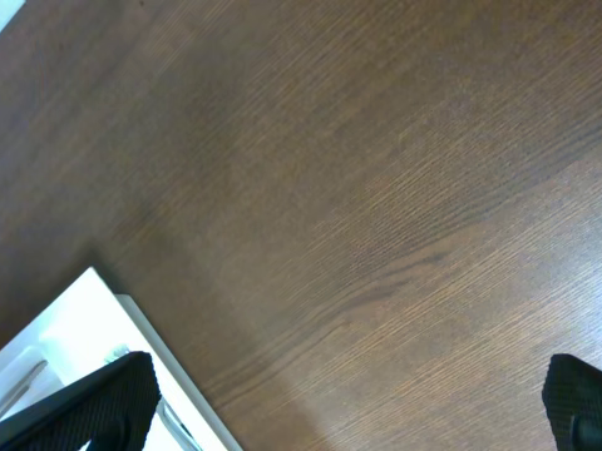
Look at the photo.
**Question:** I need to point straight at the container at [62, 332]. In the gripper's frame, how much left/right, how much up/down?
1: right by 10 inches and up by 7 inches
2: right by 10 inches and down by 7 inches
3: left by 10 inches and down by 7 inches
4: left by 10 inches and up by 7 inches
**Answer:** 3

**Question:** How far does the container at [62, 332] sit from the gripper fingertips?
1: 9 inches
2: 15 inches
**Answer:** 2

